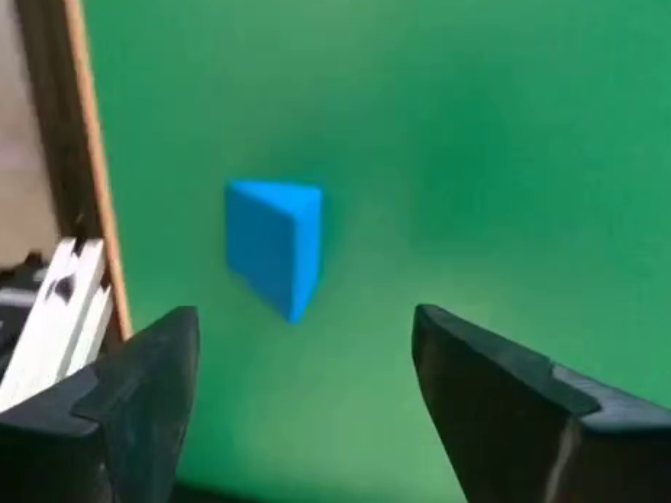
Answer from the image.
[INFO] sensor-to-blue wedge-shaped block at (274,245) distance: 12.8 centimetres
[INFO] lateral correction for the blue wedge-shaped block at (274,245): left: 0.8 centimetres
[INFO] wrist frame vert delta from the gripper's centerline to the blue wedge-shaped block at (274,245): up: 1.0 centimetres
